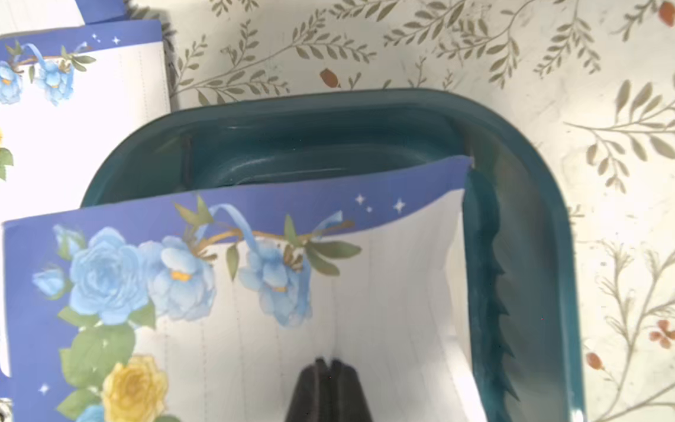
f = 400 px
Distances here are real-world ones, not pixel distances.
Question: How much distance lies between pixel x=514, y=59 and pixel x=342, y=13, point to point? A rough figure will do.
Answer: 8 centimeters.

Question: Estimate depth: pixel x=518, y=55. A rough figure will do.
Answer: 18 centimeters.

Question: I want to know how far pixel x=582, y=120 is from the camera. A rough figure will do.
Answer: 18 centimeters.

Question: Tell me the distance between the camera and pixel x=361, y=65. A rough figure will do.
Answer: 19 centimeters.

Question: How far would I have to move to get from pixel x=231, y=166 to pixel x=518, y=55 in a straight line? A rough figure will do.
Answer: 14 centimeters.

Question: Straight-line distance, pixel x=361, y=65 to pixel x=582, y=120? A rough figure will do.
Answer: 11 centimeters.

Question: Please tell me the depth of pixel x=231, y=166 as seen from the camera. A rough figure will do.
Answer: 19 centimeters.

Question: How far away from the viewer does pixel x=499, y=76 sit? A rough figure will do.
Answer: 18 centimeters.

